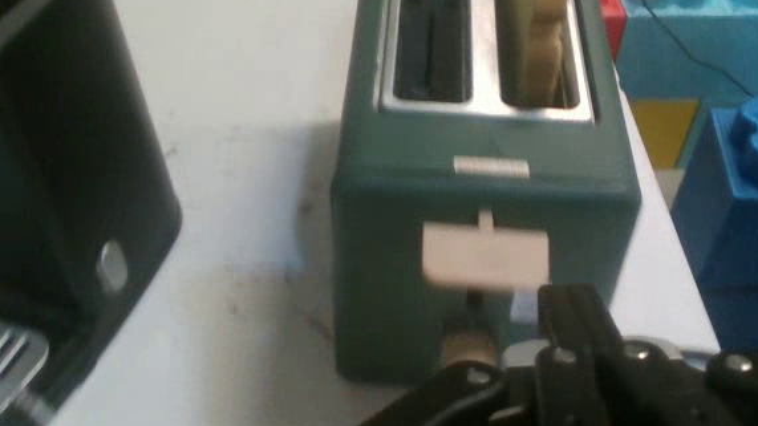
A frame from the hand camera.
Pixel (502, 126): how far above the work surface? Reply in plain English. It's 16.2 cm up.
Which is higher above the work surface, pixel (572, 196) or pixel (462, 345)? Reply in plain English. It's pixel (572, 196).
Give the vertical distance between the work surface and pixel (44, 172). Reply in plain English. It's 12.0 cm up.
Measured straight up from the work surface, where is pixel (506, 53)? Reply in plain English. It's 15.3 cm up.
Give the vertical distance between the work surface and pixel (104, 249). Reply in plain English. It's 5.6 cm up.
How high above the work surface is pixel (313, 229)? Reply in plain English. Its height is 0.0 cm.
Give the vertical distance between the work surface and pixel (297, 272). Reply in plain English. Its height is 0.0 cm.
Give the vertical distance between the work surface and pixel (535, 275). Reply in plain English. It's 14.4 cm up.
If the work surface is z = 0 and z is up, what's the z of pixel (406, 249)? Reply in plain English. Its height is 12.1 cm.
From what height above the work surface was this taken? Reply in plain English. It's 38.3 cm up.
